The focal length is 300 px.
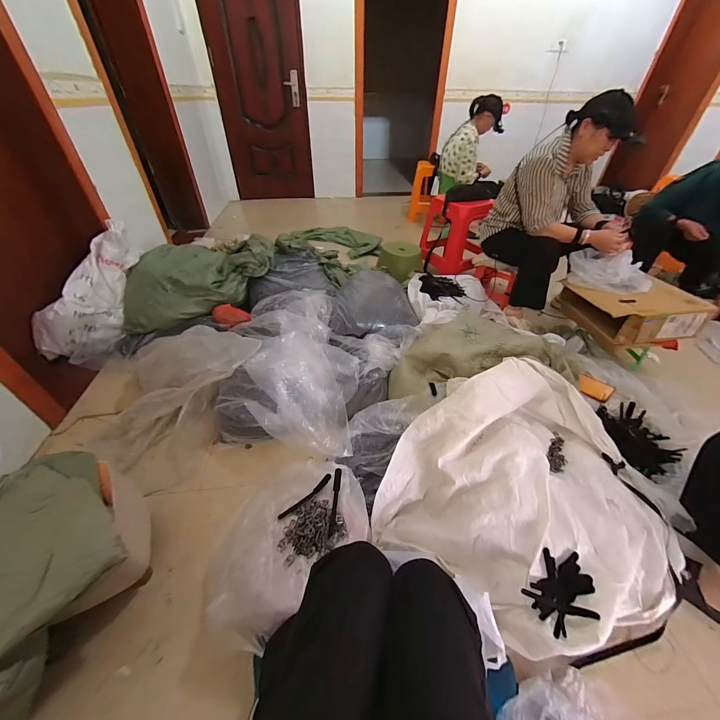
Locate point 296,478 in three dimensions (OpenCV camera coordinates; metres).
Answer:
(-0.161, 0.301, 0.767)

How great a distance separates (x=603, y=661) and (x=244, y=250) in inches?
78.52

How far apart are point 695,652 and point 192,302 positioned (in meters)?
1.906

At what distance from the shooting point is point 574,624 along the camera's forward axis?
1.902 feet

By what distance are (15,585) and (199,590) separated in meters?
0.333

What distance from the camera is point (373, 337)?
129.0 centimetres

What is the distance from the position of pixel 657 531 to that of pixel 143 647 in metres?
1.187

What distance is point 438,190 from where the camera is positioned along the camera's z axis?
2.490 metres

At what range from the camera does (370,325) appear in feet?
4.414

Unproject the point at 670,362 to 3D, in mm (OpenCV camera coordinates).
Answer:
(1442, 10, 1407)

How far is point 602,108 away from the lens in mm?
1118

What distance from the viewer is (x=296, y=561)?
2.099ft

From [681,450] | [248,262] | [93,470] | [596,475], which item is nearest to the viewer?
[93,470]

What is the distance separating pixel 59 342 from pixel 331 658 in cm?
148.3

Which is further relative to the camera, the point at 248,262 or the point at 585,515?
the point at 248,262

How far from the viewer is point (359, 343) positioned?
1213mm

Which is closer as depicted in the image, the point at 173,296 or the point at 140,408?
the point at 140,408

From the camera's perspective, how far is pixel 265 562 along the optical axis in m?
0.635

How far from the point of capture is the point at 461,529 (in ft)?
2.427

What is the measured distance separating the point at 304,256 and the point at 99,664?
1670mm

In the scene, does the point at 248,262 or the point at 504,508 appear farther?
the point at 248,262

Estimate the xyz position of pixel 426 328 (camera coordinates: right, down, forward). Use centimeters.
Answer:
(28.7, -13.6, 129.8)

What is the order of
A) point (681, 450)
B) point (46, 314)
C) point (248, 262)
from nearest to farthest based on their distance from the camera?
point (681, 450) → point (46, 314) → point (248, 262)
